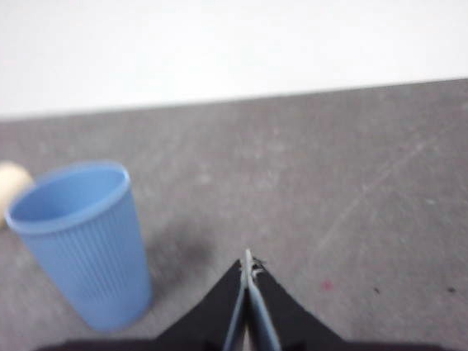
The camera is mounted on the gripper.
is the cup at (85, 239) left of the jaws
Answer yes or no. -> yes
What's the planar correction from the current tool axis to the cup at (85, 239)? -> left by 10.2 cm / down by 3.8 cm
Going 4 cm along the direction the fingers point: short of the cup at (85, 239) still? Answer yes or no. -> yes
